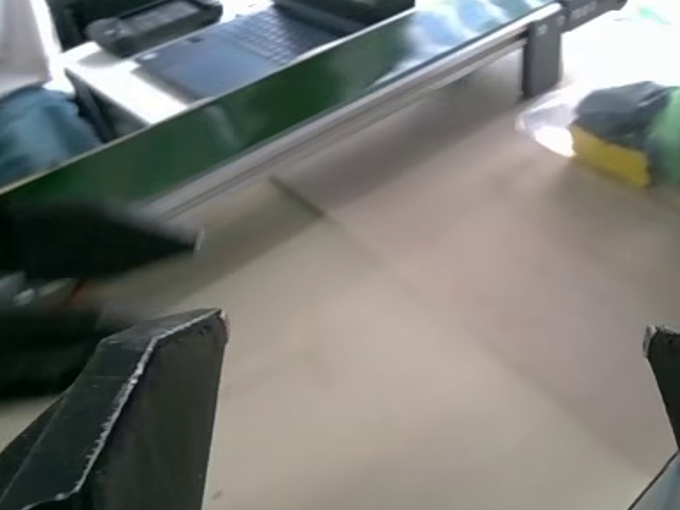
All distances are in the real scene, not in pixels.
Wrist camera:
Measure the straight-line distance from the spot at (434, 262) to the spot at (536, 127). Roughly is fine. approx. 155 millimeters
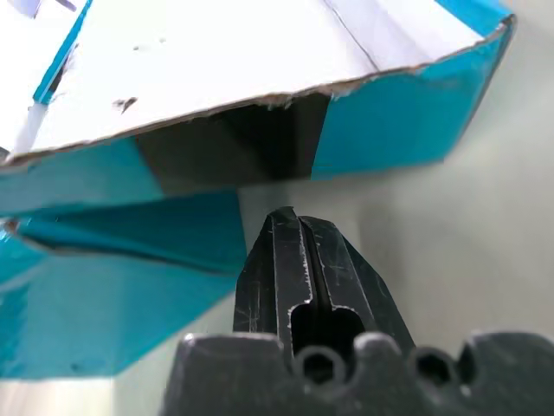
Measure the straight-line distance from the spot at (199, 356) to the spot at (499, 334). Roughly is fine. approx. 44 millimeters
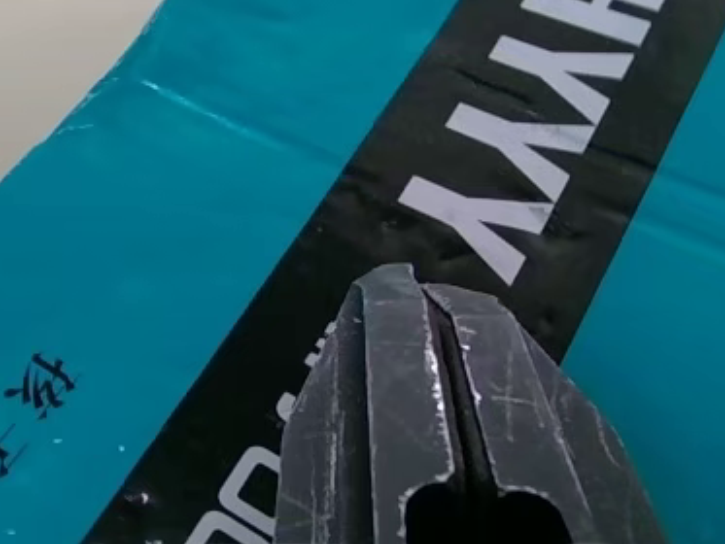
Measure the straight-line distance from the spot at (333, 216) to the spot at (661, 6). Roughly is fine. approx. 75 millimeters
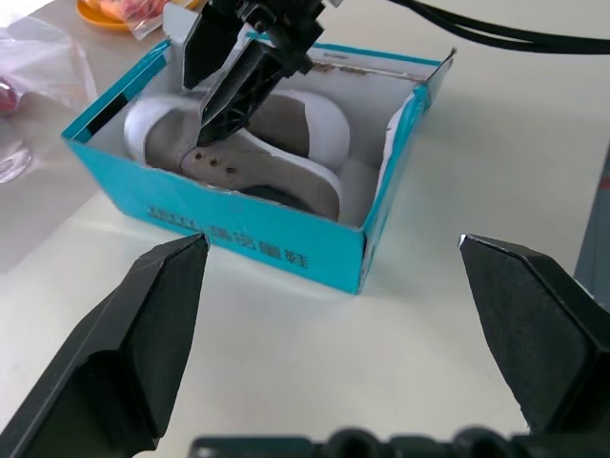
Measure the straight-line distance from the spot at (220, 247) to the spot at (142, 176). Roughly is fine. approx. 74 millimeters
